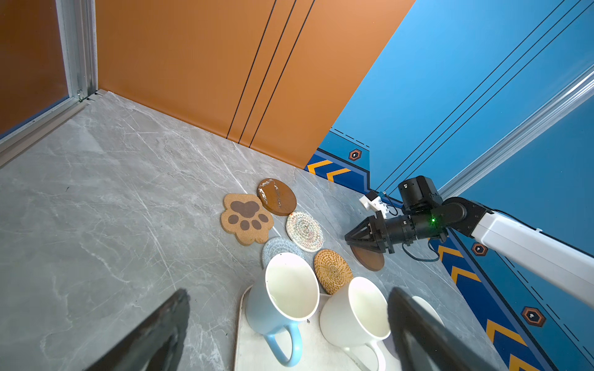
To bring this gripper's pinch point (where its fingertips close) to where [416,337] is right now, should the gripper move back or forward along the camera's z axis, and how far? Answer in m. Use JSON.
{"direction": "back", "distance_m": 0.019}

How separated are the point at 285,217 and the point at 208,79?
0.378 m

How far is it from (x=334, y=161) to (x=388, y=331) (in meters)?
0.505

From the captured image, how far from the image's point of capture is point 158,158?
440 mm

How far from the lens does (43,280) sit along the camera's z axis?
0.244 meters

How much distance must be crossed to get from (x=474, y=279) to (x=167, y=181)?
97.6 cm

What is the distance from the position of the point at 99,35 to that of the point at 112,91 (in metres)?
0.117

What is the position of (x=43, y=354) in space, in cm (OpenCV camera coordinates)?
(-25.0, 16.4, 21.1)

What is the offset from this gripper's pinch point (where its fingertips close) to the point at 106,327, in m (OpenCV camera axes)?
(-0.214, 0.110, 0.150)

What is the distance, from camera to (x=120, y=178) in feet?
1.221

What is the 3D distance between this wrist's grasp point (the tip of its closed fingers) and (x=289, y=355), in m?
0.297

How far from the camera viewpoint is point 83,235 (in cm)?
29.1

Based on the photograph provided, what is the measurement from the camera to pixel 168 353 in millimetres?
80

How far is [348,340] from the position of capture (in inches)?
12.38

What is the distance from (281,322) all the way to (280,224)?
0.239m

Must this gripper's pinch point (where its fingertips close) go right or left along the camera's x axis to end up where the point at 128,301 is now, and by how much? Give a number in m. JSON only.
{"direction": "left", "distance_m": 0.207}

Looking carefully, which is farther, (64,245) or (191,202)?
(191,202)

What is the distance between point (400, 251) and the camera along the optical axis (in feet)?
2.169

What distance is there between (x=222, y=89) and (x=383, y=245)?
542mm

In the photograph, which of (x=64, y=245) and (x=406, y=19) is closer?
(x=64, y=245)

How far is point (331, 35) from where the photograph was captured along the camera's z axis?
19.33 inches

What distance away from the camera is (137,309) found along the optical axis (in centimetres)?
26.8

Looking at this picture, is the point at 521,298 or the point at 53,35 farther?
the point at 521,298

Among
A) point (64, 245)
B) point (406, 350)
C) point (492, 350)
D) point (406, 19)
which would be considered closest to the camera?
point (406, 350)

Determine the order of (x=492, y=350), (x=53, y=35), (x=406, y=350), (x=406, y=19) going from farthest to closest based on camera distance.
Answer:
(x=492, y=350) > (x=406, y=19) > (x=53, y=35) > (x=406, y=350)

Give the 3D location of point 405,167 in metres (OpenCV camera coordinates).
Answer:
(0.434, -0.052, 0.778)

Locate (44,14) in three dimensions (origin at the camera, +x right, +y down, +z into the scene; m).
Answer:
(-0.433, -0.279, 0.367)
